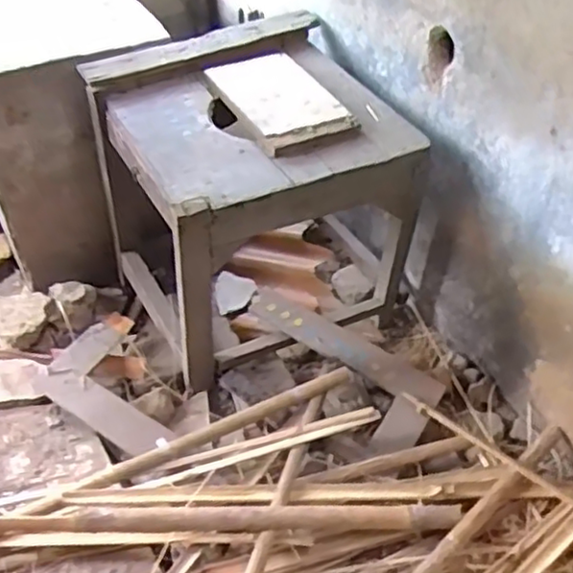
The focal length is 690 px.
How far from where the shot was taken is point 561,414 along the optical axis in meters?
1.123

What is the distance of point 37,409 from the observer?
118.3 cm

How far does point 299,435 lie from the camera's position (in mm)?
1099

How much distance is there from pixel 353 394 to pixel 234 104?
1.785 feet

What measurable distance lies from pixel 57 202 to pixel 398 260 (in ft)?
1.998

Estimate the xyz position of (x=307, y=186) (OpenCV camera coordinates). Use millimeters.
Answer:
(31, -144, 994)

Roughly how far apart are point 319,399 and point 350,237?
38.8 cm

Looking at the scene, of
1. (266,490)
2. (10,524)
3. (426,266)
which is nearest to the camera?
(10,524)

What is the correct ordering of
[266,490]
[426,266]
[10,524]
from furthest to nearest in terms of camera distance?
1. [426,266]
2. [266,490]
3. [10,524]

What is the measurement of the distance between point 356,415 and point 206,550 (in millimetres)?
309

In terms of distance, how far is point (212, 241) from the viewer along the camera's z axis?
3.241ft

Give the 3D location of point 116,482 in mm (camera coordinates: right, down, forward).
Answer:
(-254, 293, 1051)

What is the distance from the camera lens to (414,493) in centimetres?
105.8

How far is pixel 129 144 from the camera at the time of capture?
105.5 centimetres

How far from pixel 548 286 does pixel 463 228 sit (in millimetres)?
182

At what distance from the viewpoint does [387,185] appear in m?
1.056

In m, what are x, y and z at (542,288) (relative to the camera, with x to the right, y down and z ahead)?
(0.393, 0.003, 1.052)

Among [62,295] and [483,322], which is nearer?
[483,322]

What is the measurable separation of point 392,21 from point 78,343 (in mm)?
768

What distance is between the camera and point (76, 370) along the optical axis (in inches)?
46.61

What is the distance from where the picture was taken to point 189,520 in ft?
3.211

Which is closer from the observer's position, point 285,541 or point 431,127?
point 285,541

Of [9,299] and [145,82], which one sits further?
[9,299]
